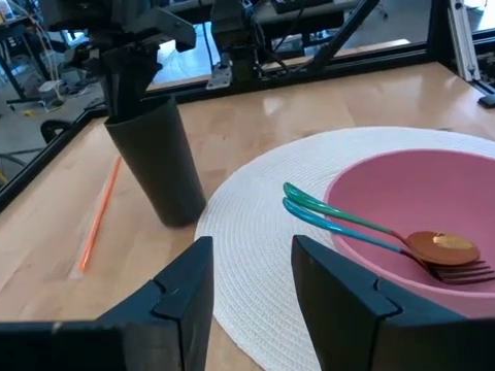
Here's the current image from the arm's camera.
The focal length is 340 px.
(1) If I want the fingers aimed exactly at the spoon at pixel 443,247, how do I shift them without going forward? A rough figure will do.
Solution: Right by 17 centimeters; down by 8 centimeters
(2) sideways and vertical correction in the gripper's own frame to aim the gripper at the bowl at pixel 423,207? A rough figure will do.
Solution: Right by 17 centimeters; down by 6 centimeters
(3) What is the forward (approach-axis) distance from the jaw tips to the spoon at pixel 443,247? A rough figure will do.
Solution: 13 centimeters
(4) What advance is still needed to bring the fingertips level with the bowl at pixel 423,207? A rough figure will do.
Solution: 17 centimeters
